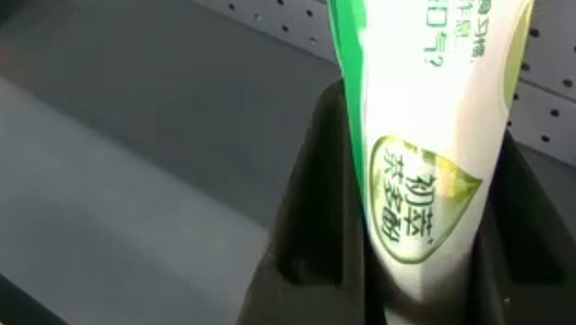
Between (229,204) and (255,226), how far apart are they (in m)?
0.023

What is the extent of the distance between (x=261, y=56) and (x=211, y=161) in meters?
0.094

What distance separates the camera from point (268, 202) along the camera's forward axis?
0.373 metres

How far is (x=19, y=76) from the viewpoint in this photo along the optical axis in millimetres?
462

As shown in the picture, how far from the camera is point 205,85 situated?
0.433 meters

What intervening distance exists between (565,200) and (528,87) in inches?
2.83

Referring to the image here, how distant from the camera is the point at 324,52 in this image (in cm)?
42.7

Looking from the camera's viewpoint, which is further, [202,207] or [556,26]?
[202,207]

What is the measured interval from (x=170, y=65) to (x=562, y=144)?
275 millimetres

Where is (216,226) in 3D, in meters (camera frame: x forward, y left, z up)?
(0.369, 0.040, -0.037)

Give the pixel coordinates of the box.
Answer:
(431,8)

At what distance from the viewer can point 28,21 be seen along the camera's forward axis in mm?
494

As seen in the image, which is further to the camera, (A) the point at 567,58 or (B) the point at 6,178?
(B) the point at 6,178

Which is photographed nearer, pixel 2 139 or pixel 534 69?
pixel 534 69

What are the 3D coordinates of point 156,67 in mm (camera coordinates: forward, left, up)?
(449, 94, 70)

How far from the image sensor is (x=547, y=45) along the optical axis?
0.308 meters

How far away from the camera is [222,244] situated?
1.183ft

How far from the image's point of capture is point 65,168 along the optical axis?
41.0cm
